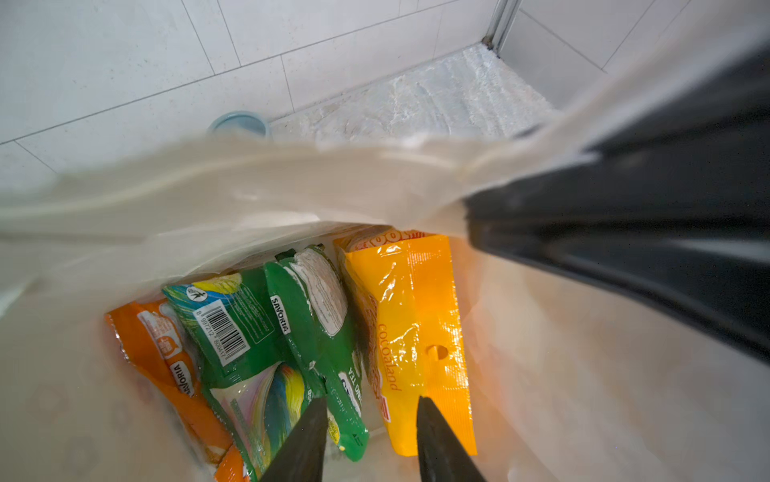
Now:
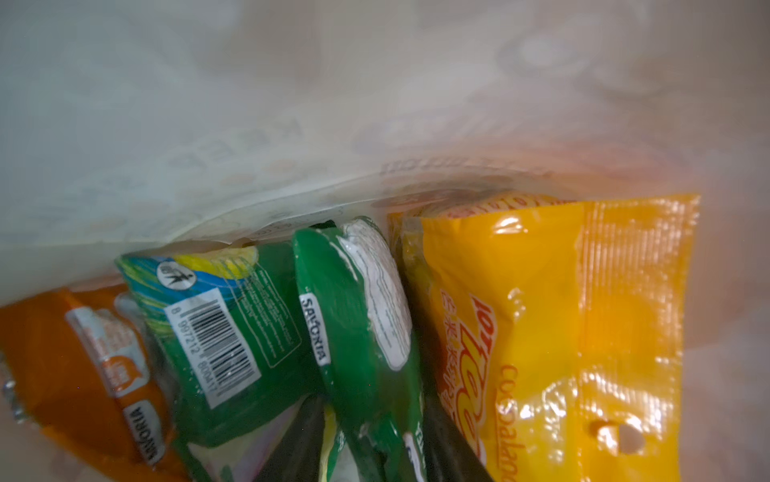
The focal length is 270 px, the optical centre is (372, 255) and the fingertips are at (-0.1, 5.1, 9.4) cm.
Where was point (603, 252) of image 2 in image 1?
[418, 264]
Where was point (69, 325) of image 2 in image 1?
[139, 320]
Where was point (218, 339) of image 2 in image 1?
[223, 327]
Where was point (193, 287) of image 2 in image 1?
[206, 299]
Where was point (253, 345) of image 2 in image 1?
[244, 331]
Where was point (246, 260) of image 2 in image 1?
[234, 281]
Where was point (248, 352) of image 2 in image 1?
[241, 335]
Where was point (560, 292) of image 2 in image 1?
[401, 285]
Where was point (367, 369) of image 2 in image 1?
[313, 335]
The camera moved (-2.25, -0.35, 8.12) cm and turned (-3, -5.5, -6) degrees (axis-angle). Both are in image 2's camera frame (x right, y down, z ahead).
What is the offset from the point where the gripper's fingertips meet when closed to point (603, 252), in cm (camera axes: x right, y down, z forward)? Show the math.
In image 1: (418, 264)
Lens distortion: small
With the camera's turn undone = (418, 264) rotated by (3, 5.5, 6) degrees = (445, 256)
Disparity in x = 445 − 603 = -158 px
Pixels from centre = 445 − 372 = 73 px
Depth = (focal length × move right − pixels from centre × move ahead) / disparity = (270 × (-2.25) − 73 × 8.12) / (-158) = (-607.5 − 592.76) / (-158) = -1200.26 / (-158) = 7.6 cm
Right of the camera = (x − centre x) × depth / focal length = (603 − 372) × 7.6 / 270 = 6.5 cm
Down from the camera = (y − centre y) × depth / focal length = (252 − 255) × 7.6 / 270 = -0.1 cm
From the fingertips = (right, down, depth) − fingertips = (6.5, -0.1, 7.6) − (-0.1, 5.1, 9.4) = (6.6, -5.2, -1.8) cm
Between the fingers? no
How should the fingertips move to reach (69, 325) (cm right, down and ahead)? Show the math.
In image 1: (139, 320)
Lens distortion: small
With the camera's turn undone = (139, 320) rotated by (3, 5.5, 6) degrees = (178, 280)
Disparity in x = 178 − 69 = 109 px
Pixels from centre = 178 − 372 = -194 px
Depth = (focal length × move right − pixels from centre × move ahead) / disparity = (270 × (-2.25) − (-194) × 8.12) / 109 = (-607.5 − (-1575.28)) / 109 = 967.78 / 109 = 8.9 cm
Right of the camera ≈ -10.1 cm
Down from the camera ≈ 2.1 cm
From the fingertips = (right, down, depth) − fingertips = (-10.1, 2.1, 8.9) − (-0.1, 5.1, 9.4) = (-10.0, -3.0, -0.5) cm
Between the fingers? no
